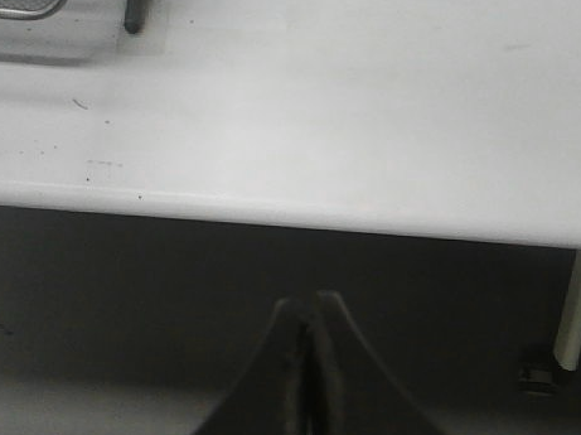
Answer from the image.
the spot at (329, 310) z distance from camera (mm):
106
viewer distance to the spot at (497, 209) (mm):
355
the spot at (483, 342) camera range (mm):
1000
viewer distance to the spot at (464, 182) (mm):
360
